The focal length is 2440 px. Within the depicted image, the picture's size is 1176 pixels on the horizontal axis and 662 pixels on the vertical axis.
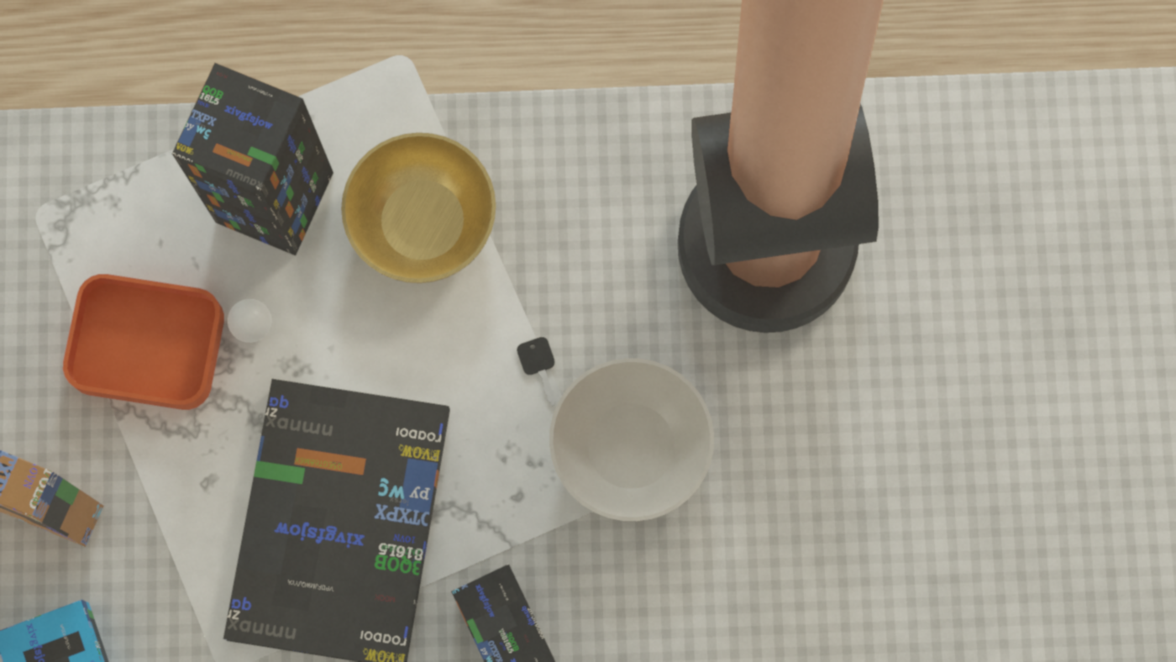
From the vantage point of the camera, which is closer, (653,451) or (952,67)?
(653,451)

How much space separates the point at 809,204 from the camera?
1.65 metres

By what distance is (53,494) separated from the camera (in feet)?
5.65

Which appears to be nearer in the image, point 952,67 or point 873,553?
point 873,553

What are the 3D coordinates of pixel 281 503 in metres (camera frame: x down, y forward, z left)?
(0.131, 1.851, 0.232)

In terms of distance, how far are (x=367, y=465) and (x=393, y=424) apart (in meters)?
0.04

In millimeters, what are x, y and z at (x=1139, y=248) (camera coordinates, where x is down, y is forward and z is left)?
(-64, 1904, -430)

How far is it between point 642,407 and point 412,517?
195 millimetres

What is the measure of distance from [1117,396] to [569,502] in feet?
1.41

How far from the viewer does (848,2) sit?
1338mm

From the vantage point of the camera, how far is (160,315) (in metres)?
1.90

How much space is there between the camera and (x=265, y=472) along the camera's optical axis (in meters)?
1.86

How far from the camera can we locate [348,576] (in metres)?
1.84

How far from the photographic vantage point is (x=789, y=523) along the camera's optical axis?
1.86 metres

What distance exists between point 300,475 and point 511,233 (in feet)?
0.82

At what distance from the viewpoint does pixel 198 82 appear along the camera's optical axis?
2.88m

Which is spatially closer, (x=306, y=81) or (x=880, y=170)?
(x=880, y=170)
